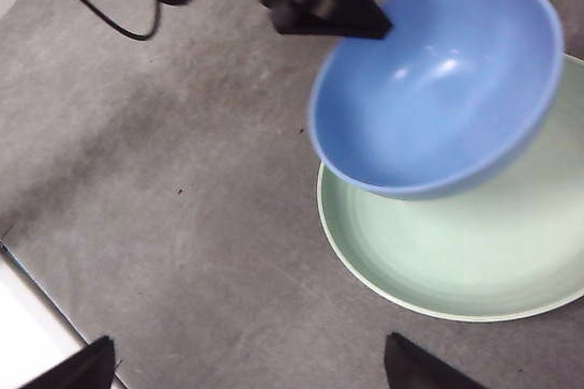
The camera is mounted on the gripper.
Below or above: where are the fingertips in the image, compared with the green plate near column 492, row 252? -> Below
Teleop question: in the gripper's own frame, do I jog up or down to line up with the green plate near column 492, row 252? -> Down
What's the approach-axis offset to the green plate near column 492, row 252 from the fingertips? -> ~7.1in
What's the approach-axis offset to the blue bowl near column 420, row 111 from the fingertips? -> ~8.6in
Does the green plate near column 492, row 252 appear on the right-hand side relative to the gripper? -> Yes
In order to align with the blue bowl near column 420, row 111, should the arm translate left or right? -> Right
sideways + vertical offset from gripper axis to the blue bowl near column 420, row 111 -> 4.4in to the right and 1.3in up
